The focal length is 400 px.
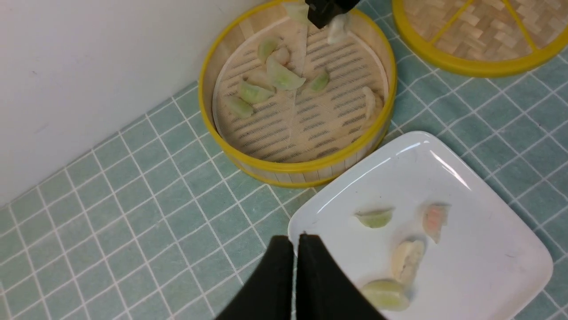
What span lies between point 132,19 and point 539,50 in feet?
1.720

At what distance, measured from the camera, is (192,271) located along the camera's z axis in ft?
1.673

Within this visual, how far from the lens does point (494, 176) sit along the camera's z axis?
50.0 centimetres

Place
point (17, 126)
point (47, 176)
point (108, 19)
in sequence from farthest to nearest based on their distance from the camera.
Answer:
point (47, 176) → point (17, 126) → point (108, 19)

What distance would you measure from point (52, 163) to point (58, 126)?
7.4 cm

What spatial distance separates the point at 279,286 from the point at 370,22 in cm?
50.5

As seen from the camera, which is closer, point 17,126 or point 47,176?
point 17,126

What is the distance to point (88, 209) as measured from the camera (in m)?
0.562

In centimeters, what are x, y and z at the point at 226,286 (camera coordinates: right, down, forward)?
(-7.4, 15.0, 49.7)

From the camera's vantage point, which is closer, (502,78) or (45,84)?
(45,84)

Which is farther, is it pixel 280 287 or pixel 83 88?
pixel 83 88

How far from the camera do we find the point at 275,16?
583 mm

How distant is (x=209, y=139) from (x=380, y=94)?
0.806 feet

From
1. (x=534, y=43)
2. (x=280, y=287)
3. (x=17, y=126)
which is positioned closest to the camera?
(x=280, y=287)

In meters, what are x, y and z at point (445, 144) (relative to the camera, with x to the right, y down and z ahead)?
(0.198, -0.025, 0.501)

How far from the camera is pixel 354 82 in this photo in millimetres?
549

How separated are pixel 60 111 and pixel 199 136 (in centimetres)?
17.8

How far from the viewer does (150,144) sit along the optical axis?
0.586 meters

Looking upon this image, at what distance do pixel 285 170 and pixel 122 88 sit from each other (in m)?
0.261

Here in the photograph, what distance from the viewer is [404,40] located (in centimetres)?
58.7

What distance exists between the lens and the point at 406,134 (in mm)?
512

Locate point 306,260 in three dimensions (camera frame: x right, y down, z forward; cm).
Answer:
(0.5, 2.3, 9.8)

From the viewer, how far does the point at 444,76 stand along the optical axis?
22.15 inches
